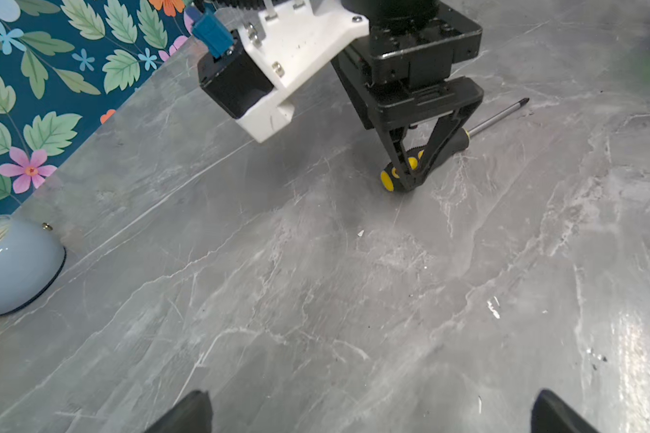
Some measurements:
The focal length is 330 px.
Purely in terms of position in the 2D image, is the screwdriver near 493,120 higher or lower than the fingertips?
Higher.
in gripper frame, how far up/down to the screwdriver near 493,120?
1.3in up.
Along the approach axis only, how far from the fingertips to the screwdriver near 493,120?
9.8in.
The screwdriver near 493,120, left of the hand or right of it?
Right.
